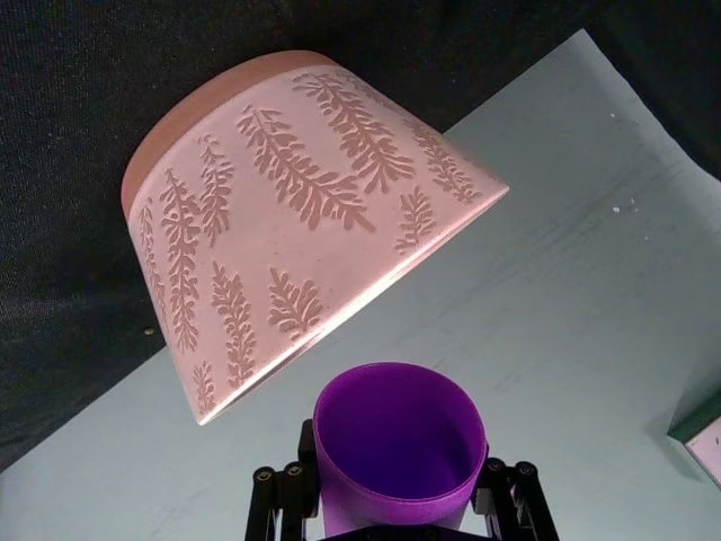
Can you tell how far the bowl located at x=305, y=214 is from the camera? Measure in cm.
10.5 centimetres

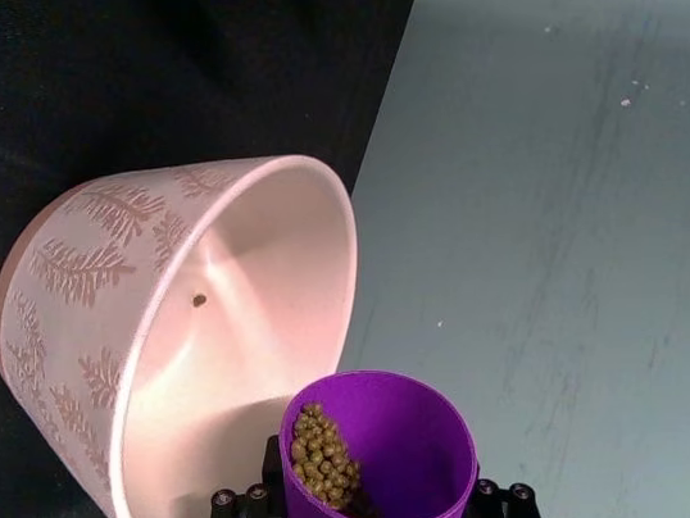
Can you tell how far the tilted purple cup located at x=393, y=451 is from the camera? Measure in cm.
16.0 centimetres

